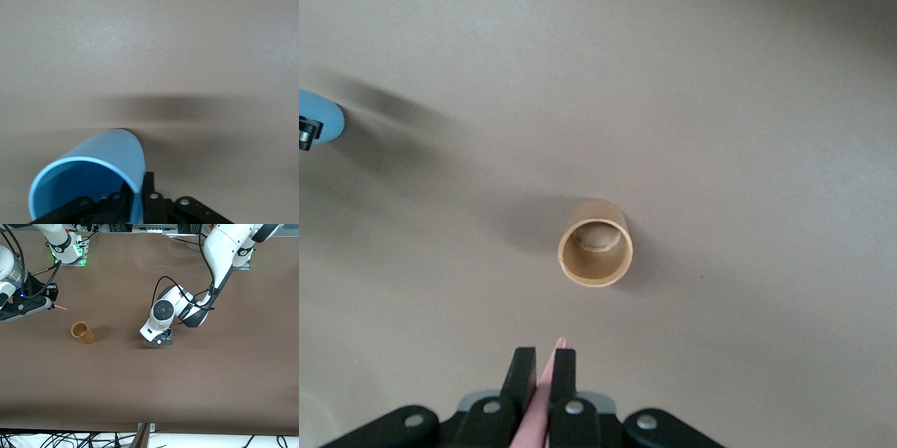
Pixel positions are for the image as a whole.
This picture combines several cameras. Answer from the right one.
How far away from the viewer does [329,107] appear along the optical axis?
545mm

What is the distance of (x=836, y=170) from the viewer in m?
0.588

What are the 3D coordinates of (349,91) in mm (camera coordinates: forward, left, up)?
(571, 337, 180)

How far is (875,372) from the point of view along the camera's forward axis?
2.133 feet

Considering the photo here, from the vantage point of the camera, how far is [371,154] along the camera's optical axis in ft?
1.933

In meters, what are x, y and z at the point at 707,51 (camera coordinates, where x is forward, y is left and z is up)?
(0.557, -0.138, 0.219)

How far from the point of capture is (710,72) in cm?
56.3

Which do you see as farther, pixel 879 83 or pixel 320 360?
pixel 320 360

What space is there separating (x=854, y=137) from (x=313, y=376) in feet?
2.821

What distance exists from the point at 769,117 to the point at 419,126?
464 mm

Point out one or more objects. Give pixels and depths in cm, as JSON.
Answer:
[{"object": "pink chopstick", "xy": [534, 426], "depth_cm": 11.6}]

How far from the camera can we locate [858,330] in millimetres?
636

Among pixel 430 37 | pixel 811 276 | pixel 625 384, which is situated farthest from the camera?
pixel 625 384

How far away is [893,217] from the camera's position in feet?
1.970

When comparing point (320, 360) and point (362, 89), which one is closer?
point (362, 89)

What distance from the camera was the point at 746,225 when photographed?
0.605 metres

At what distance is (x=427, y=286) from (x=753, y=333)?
1.563ft

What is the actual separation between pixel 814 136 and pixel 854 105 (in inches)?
2.36
